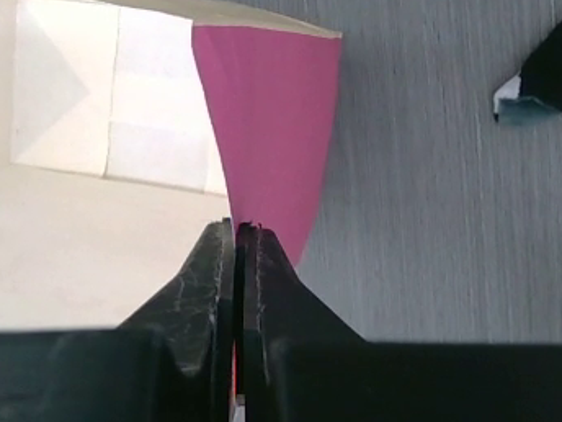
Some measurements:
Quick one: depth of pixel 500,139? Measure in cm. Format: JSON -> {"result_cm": 41.5}
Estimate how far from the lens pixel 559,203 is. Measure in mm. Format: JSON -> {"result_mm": 423}
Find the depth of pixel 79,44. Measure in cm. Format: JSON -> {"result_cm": 37.4}
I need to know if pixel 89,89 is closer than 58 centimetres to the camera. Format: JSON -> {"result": true}
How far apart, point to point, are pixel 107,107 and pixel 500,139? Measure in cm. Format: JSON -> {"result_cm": 25.0}
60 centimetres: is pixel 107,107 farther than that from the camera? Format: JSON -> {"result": false}
